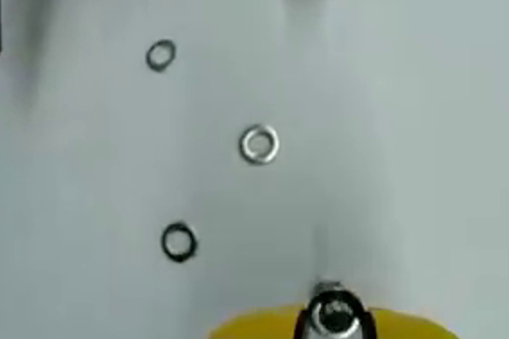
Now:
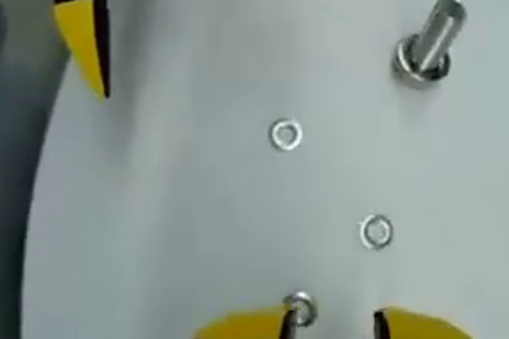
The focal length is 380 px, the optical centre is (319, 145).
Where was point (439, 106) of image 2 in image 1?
[338, 3]
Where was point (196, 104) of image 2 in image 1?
[83, 45]
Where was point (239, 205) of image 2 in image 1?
[118, 134]
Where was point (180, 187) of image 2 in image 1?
[68, 127]
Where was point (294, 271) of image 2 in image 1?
[172, 198]
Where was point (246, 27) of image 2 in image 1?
out of view
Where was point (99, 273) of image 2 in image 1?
[9, 224]
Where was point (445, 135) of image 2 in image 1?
[343, 28]
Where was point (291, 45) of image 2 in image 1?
out of view
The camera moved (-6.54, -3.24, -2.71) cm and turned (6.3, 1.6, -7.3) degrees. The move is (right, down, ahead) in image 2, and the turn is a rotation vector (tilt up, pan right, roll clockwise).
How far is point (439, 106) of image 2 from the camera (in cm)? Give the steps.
Same point in image 1: (338, 3)
Lens distortion: too large to triangulate
Estimated depth ≈ 23.7 cm
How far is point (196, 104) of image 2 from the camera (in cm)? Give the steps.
Same point in image 1: (83, 45)
Lens distortion: too large to triangulate
Estimated depth ≈ 22.0 cm
